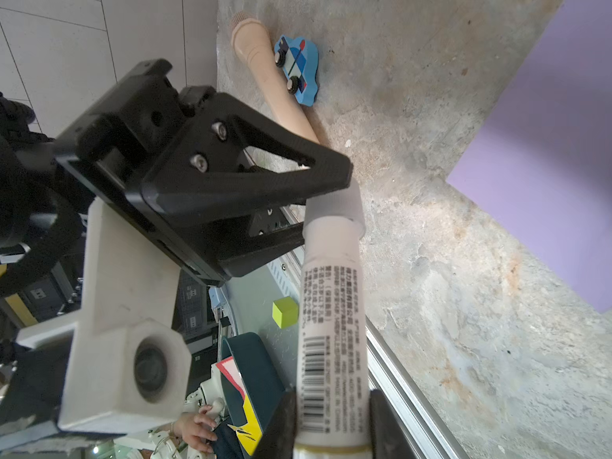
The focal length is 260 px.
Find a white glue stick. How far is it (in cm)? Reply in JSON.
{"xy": [333, 439], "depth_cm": 7.4}
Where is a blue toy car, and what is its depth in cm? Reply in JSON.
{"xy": [296, 53], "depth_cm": 27.8}
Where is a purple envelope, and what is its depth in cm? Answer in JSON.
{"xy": [588, 163], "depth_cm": 13.1}
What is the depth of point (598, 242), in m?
0.133
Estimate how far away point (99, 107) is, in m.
0.106
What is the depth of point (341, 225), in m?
0.106
